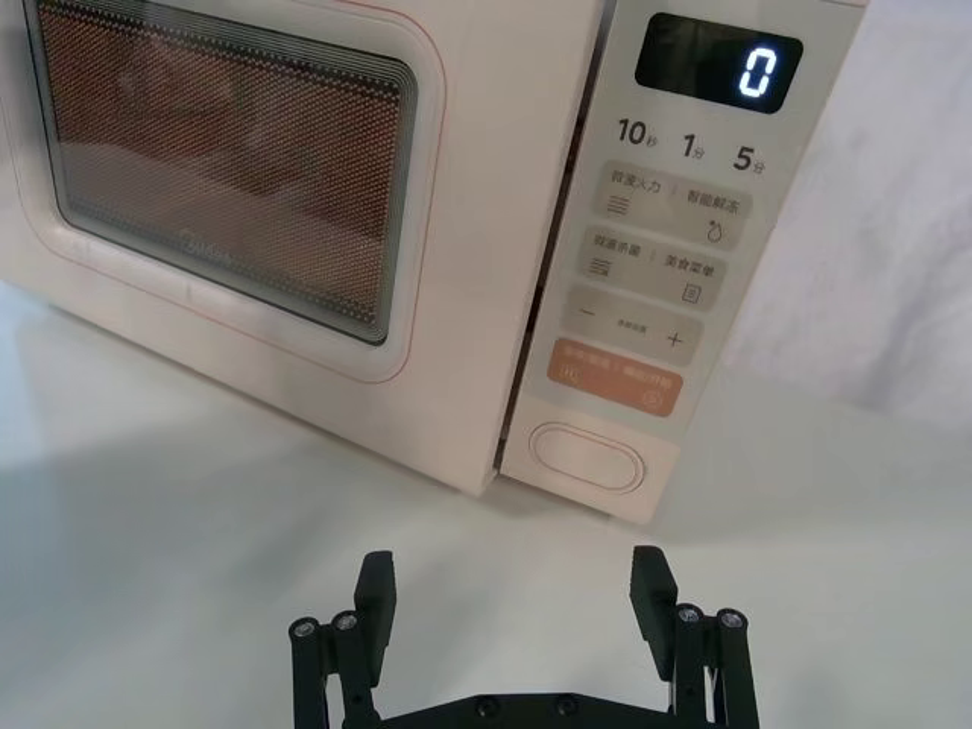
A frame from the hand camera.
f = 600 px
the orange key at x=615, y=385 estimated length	5.8 centimeters
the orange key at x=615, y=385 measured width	2.1 centimeters
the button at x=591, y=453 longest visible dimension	5.7 centimeters
